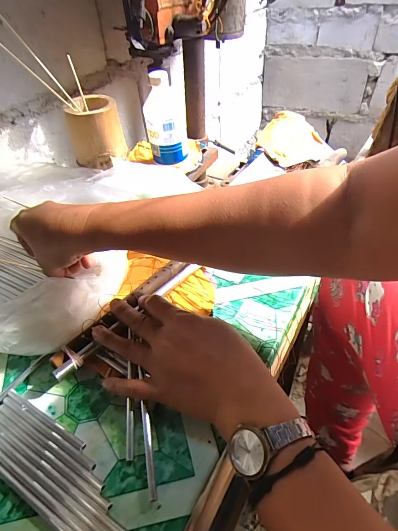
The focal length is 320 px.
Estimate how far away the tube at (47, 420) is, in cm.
28.5
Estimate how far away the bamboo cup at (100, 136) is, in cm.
49.5
